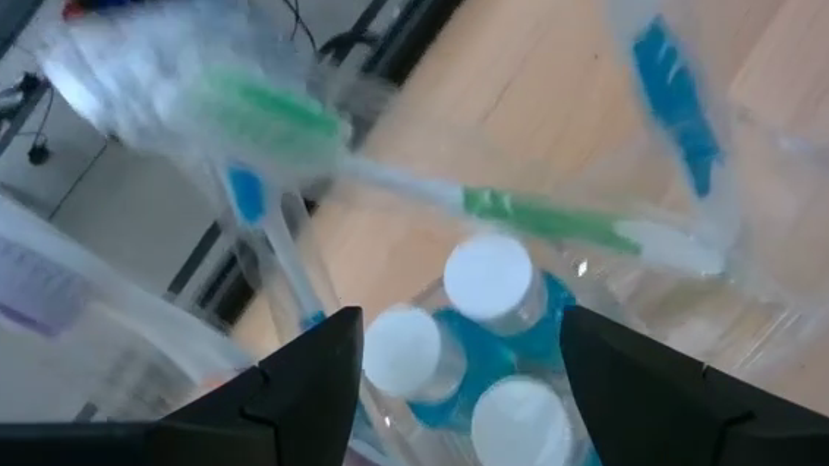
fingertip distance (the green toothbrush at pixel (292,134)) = 2.2 inches
